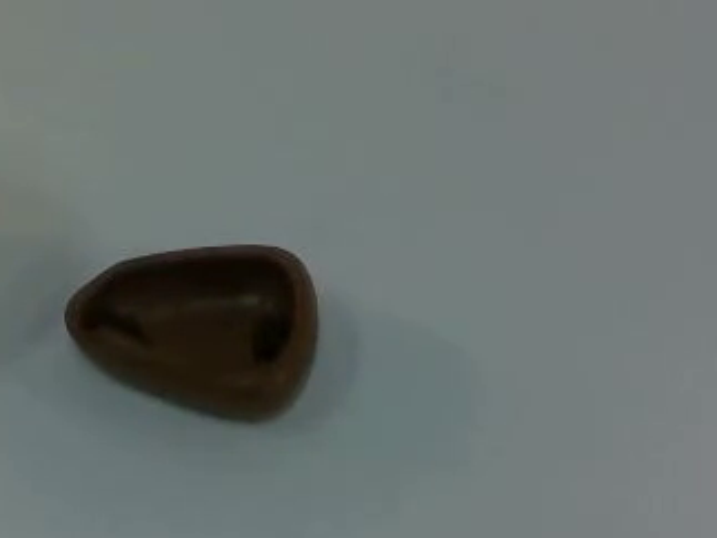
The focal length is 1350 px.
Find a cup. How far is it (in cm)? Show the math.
Location: (198, 327)
Endpoints: (67, 333), (318, 333)
Size in pixels = 318 − 67 = 251 px
Real size ≈ 9.4 cm
Depth = focal length × real size ÷ size in pixels = 1350 × 9.4 ÷ 251 = 50.6 cm
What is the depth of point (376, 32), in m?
0.651
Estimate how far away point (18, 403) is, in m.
0.505
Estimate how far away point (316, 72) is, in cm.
63.2
